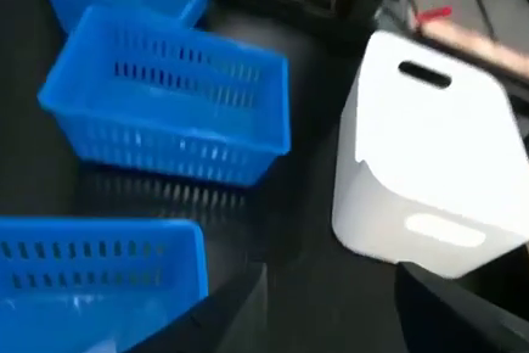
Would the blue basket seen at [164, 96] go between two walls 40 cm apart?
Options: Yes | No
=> Yes
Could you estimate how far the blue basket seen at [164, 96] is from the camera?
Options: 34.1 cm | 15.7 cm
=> 34.1 cm
